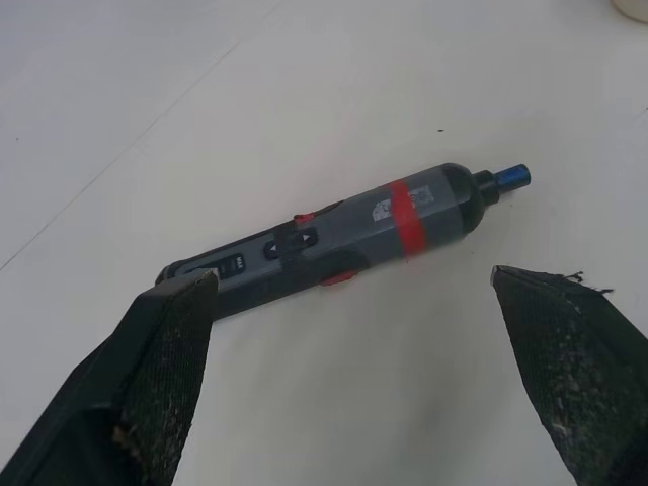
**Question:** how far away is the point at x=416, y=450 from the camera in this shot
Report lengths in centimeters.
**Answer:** About 13.6 centimetres.

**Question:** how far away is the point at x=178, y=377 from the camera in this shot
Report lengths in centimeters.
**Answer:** About 7.4 centimetres.

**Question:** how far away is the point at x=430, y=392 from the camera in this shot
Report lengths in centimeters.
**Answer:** About 14.7 centimetres.

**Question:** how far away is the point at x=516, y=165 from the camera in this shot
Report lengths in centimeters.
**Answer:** About 17.5 centimetres.

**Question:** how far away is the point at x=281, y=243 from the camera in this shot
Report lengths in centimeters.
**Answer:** About 17.3 centimetres.

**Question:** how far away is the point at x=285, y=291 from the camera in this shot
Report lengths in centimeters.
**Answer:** About 18.0 centimetres.

